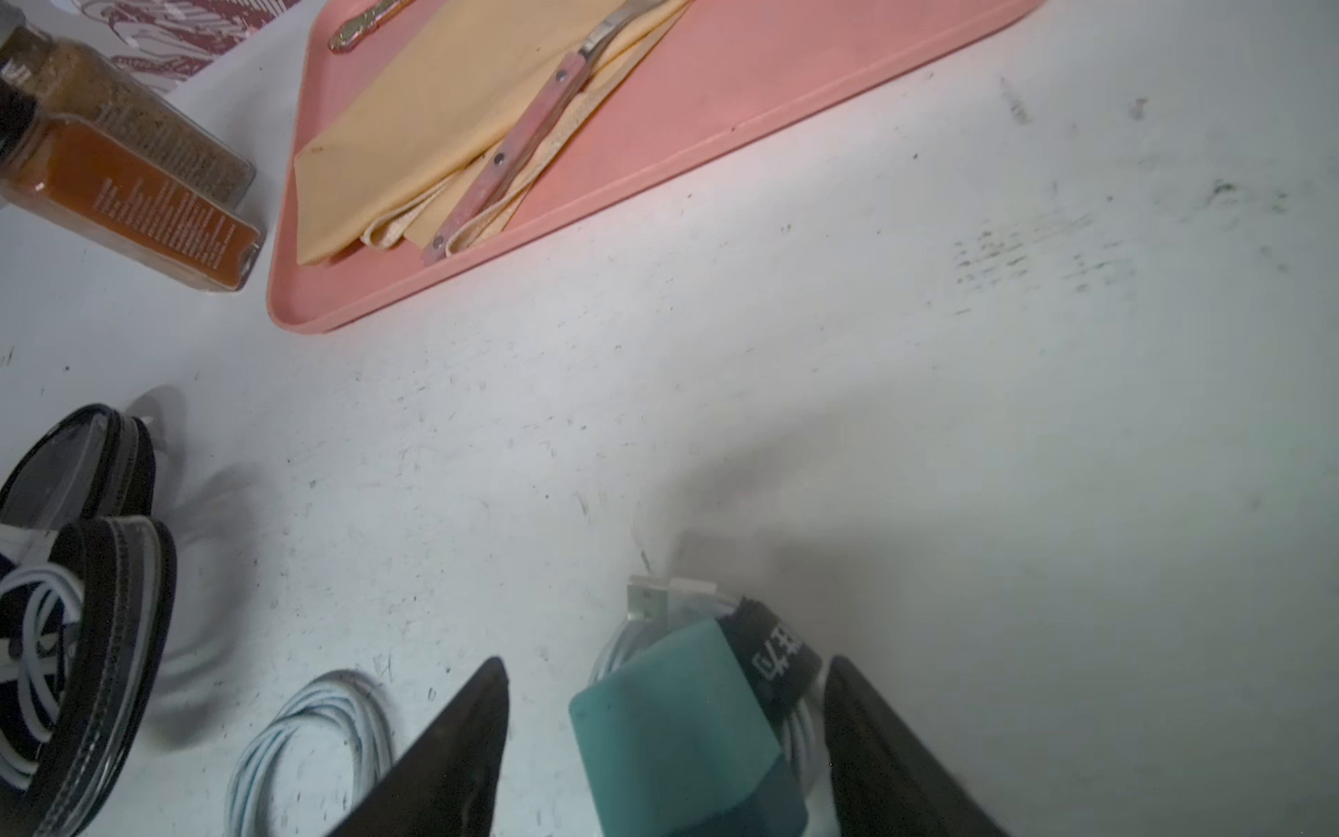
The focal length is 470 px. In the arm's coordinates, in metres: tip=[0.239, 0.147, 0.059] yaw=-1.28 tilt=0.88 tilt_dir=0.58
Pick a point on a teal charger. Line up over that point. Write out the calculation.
Teal charger: at (674, 724)
Where the gripper would land: (684, 674)
Offset right in the picture ~ -0.003 m
Offset up in the picture ~ -0.009 m
Picture right, in the arm's axes = (cos(yaw), sin(yaw)) = (cos(-1.28), sin(-1.28)) = (0.287, -0.958)
Picture up, in the arm's axes = (-sin(yaw), cos(yaw)) = (0.958, 0.287)
Move = offset right * picture right + offset up * picture up = -0.003 * (0.287, -0.958) + (-0.009) * (0.958, 0.287) = (-0.009, 0.000) m
Target = tip + move = (0.239, 0.147) + (-0.009, 0.000) = (0.230, 0.147) m
Length of the move = sqrt((-0.009)**2 + 0.000**2) = 0.009 m
Already lined up (within 0.02 m)? 0.009 < 0.02, so yes
